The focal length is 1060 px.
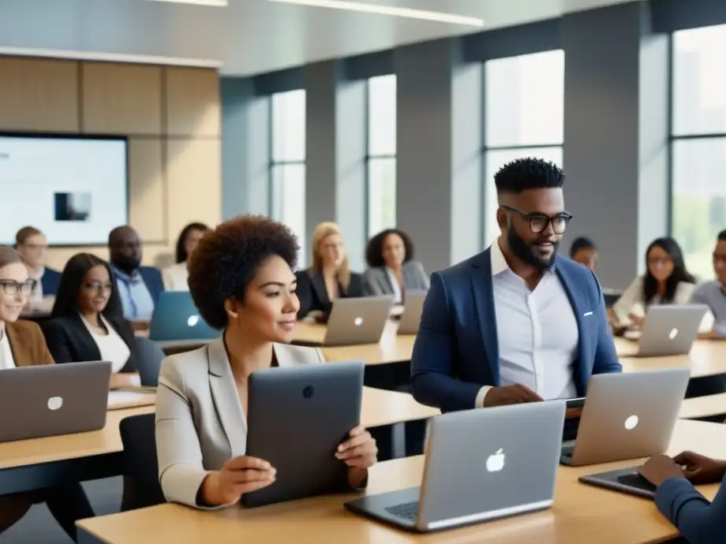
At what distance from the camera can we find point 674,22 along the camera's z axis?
318 inches

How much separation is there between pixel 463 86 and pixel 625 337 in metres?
4.62

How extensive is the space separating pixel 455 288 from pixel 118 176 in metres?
8.62

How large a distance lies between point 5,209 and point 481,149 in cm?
474

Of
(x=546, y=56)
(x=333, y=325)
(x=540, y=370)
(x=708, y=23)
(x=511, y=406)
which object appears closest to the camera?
(x=511, y=406)

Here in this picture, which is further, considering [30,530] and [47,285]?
[47,285]

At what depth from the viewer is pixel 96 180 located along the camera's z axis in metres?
11.0

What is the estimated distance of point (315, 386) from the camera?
7.14 ft

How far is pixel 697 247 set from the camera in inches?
330

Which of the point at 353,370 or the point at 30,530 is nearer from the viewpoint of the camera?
the point at 353,370

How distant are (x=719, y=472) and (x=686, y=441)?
1.97ft

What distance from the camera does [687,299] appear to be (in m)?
5.97

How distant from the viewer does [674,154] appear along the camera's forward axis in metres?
8.42

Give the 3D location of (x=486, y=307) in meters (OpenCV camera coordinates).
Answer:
(0.35, 0.10, 2.97)

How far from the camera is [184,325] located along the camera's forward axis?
5.90 metres

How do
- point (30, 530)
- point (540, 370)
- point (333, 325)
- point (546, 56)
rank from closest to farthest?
point (540, 370) → point (30, 530) → point (333, 325) → point (546, 56)

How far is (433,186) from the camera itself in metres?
10.2

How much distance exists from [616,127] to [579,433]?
6201mm

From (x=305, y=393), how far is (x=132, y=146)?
9351 mm

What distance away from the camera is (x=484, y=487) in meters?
2.13

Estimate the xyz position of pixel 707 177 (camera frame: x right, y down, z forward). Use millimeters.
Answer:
(2698, -739, 8250)

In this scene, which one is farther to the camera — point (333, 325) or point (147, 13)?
point (147, 13)

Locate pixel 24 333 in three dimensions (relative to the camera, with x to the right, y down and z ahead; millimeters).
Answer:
(-1146, 207, 3589)
